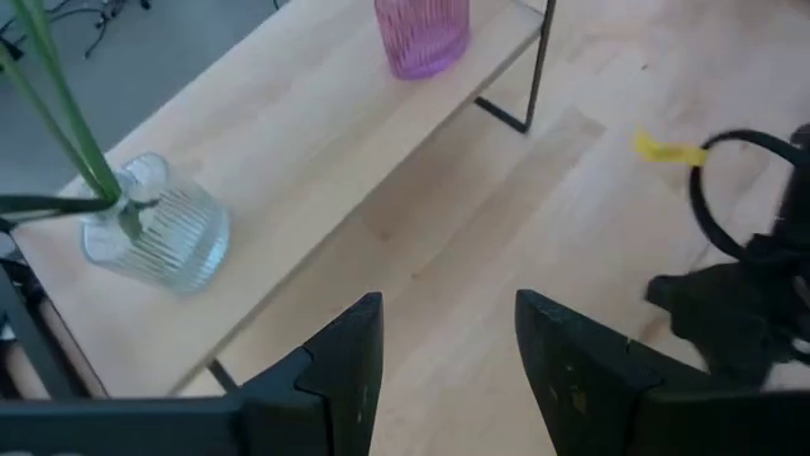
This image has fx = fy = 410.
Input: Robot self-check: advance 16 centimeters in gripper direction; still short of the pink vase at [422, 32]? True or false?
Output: true
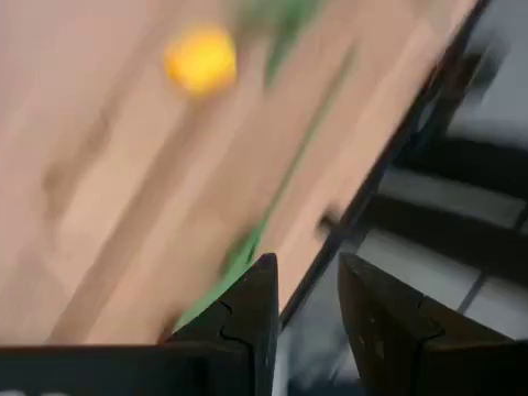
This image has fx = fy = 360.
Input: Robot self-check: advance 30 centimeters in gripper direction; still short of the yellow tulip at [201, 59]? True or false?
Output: false
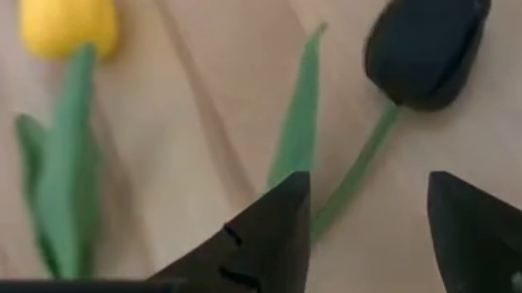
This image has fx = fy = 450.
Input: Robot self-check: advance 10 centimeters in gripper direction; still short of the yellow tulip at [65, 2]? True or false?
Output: false
